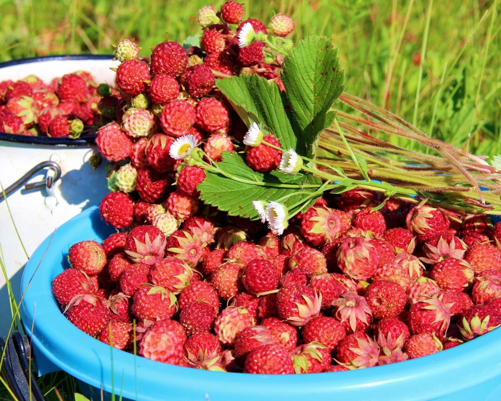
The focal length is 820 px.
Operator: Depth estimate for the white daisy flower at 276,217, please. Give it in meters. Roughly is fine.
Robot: 0.28 m
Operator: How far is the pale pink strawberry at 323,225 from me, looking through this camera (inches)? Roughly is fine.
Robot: 12 in
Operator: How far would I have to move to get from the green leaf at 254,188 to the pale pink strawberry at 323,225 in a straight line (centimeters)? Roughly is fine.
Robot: 3 cm
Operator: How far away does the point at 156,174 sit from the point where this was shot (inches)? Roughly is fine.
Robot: 12 in
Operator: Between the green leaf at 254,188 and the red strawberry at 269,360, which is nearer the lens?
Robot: the red strawberry
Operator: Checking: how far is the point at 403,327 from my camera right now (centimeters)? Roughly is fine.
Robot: 27 cm
